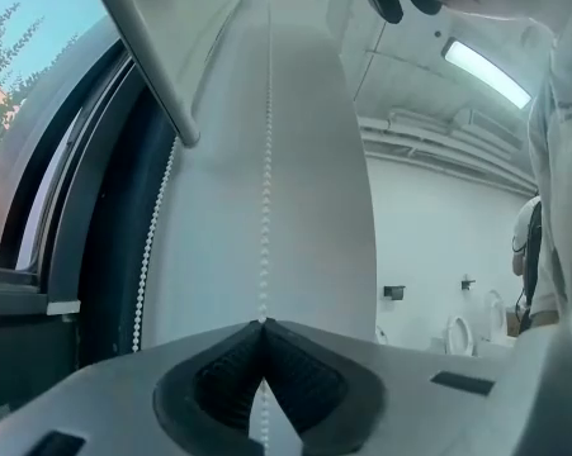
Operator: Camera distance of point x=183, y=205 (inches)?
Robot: approx. 7.1 in
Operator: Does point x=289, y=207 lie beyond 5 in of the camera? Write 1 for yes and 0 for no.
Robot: 1
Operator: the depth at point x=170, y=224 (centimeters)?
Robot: approx. 17.3 cm
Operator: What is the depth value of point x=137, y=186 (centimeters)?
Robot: approx. 14.7 cm
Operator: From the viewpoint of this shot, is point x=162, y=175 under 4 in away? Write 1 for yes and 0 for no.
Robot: 0
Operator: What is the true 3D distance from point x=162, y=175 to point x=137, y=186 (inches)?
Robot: approx. 1.4 in
